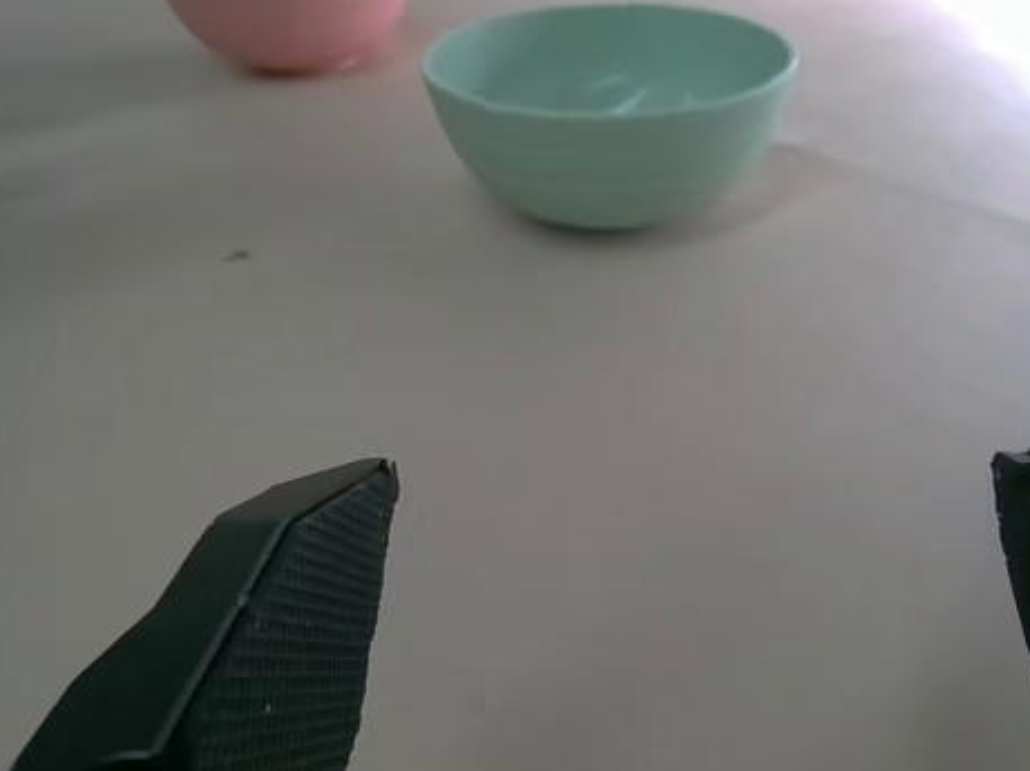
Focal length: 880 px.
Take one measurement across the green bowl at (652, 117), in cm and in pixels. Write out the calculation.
Actual span ≈ 11.0 cm
Opposite edges: (439, 117), (778, 117)
Span in pixels = 778 - 439 = 339 px
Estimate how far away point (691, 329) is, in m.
0.266
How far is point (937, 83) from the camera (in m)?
0.437
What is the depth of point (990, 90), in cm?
43.0
